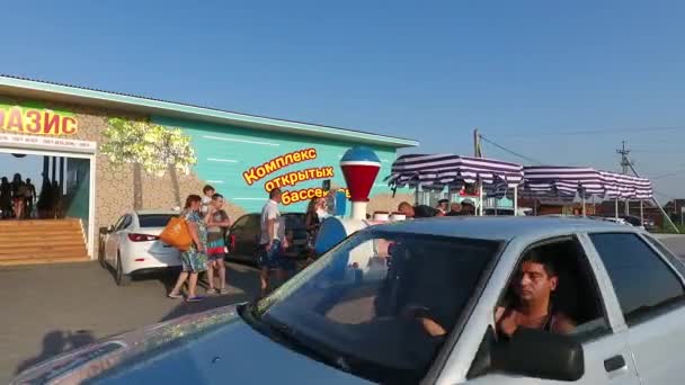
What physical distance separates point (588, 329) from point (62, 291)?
9.21 m

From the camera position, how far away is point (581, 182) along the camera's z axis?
48.0 ft

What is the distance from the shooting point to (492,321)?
81.7 inches

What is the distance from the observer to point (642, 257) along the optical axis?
3.05 metres

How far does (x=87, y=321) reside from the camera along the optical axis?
6938 millimetres

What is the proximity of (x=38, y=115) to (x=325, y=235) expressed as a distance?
33.5 ft

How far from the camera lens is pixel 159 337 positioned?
2561mm

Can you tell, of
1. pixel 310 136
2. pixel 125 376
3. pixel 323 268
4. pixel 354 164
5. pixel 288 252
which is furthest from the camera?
pixel 310 136

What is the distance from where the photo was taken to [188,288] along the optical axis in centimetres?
897

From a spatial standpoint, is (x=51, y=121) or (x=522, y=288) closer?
(x=522, y=288)

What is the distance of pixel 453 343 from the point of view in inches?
77.0

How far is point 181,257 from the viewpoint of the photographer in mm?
8555

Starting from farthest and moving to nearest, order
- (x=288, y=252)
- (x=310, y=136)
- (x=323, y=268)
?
(x=310, y=136)
(x=288, y=252)
(x=323, y=268)

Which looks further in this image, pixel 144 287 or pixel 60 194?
pixel 60 194

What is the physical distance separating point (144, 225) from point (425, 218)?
812cm

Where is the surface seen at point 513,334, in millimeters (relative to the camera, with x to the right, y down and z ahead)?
(686, 573, 2113)

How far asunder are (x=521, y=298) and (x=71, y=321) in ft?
20.9

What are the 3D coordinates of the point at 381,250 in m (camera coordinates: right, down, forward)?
(0.22, 0.33, 3.00)

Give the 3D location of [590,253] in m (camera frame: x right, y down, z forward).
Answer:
(1.24, 0.31, 2.63)

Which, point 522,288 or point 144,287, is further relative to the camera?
point 144,287

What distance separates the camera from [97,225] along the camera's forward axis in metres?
14.0

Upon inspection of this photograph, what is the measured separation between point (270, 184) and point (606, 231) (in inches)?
600

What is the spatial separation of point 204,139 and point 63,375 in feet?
46.7
